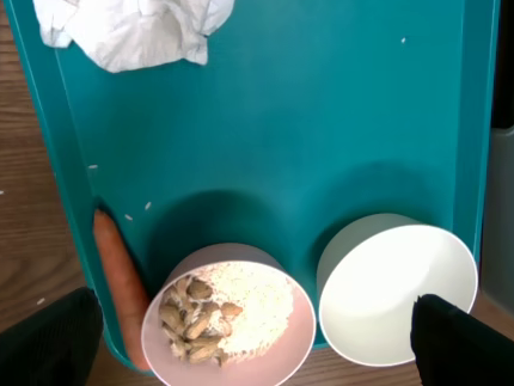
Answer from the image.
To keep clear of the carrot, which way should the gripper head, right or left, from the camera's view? Right
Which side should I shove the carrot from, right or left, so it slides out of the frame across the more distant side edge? Left
